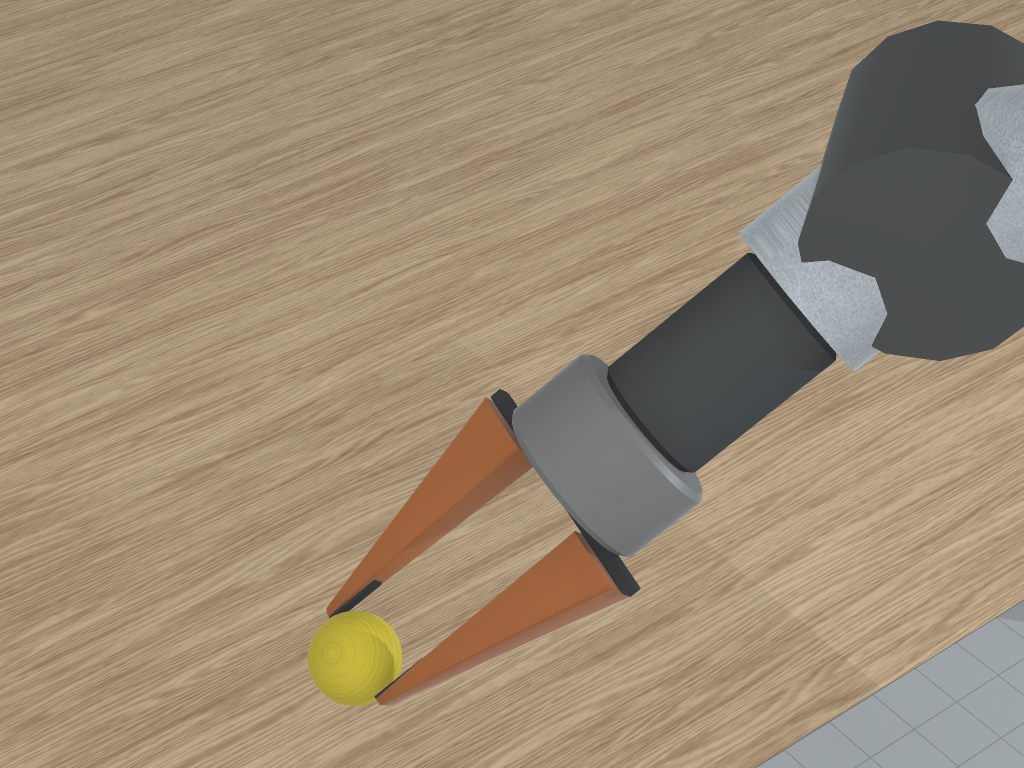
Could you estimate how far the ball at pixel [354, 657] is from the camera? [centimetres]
Roughly 74 centimeters
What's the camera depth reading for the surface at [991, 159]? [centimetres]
Roughly 64 centimeters
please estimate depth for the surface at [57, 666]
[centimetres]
Roughly 233 centimeters
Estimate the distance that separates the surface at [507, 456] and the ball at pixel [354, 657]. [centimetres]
Roughly 10 centimeters
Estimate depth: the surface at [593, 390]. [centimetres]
Roughly 70 centimeters
